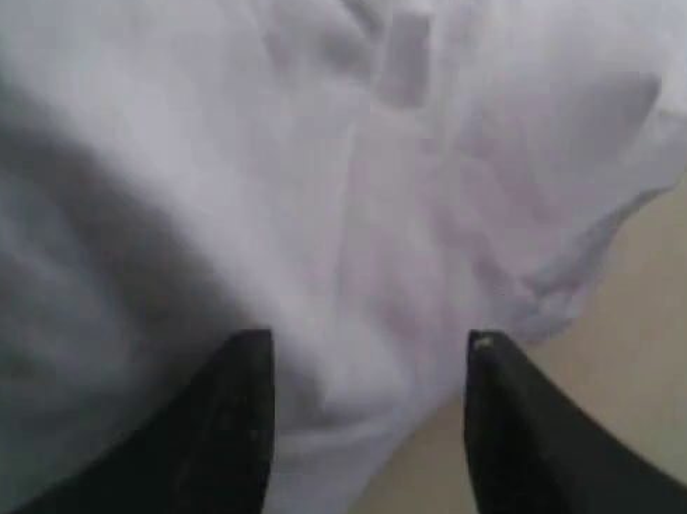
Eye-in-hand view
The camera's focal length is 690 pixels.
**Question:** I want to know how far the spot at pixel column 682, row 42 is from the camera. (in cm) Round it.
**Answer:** Around 39 centimeters

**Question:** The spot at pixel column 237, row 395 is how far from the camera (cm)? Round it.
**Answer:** Around 10 centimeters

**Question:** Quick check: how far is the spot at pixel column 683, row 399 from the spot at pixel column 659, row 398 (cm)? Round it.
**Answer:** Around 3 centimeters

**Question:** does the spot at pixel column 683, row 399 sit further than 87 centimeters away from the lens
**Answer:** No

